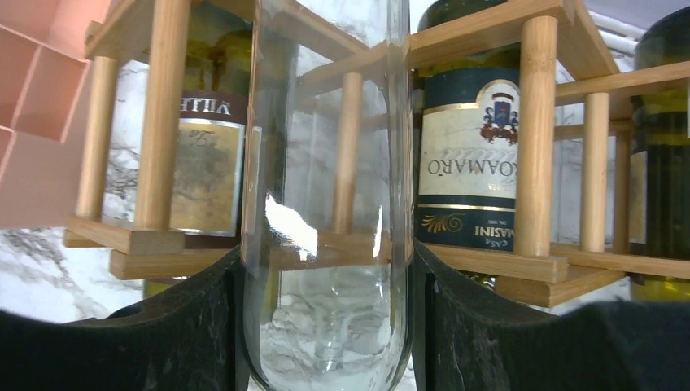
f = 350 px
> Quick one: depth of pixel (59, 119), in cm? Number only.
33.0
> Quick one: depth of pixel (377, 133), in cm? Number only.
11.5
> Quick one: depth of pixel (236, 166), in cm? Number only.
18.3
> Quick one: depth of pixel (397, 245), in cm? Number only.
11.4
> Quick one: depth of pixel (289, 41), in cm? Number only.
11.5
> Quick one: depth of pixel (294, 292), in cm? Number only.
10.5
